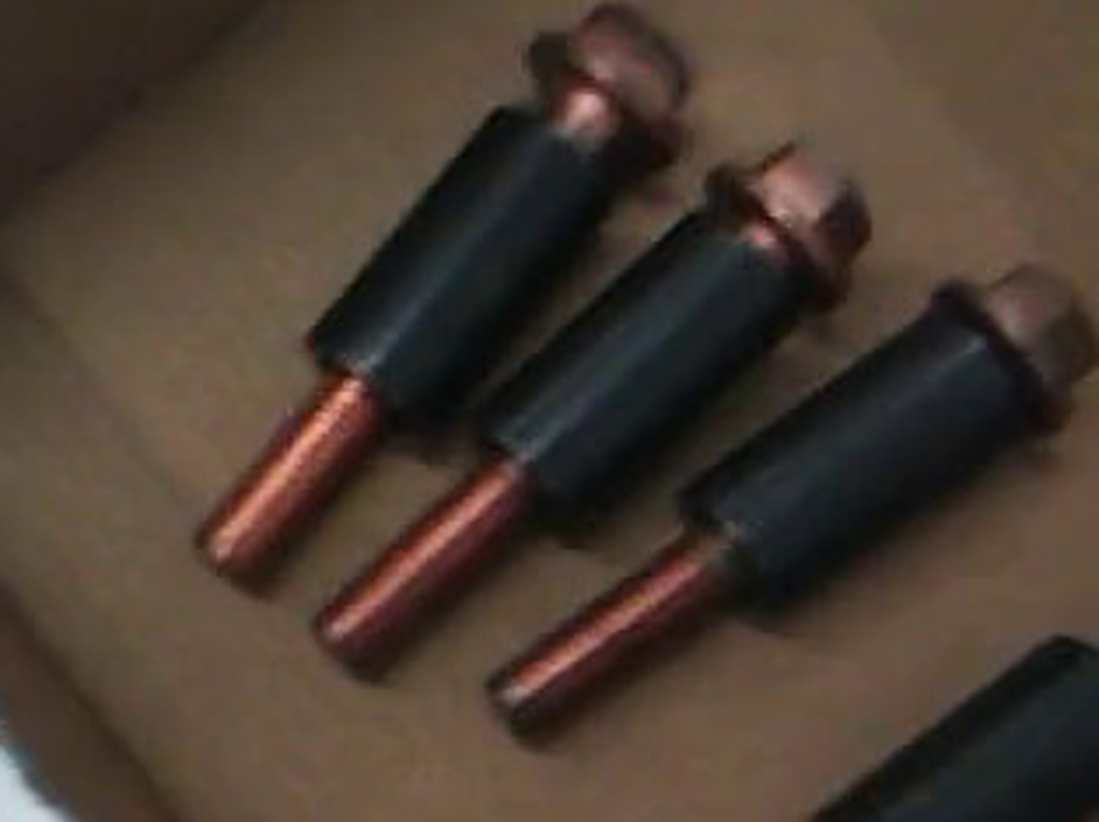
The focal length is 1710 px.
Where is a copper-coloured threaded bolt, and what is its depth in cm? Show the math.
Pixel: (477, 522)
Opposite edges: (336, 658), (524, 470)
Apparent size = sqrt((524 - 336)^2 + (658 - 470)^2) = 266 px
True size ≈ 2.9 cm
Depth = focal length * true size / apparent size = 1710 * 2.9 / 266 = 18.6 cm
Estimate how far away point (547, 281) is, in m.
0.19
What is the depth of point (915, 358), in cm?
18.2
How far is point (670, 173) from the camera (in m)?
0.19
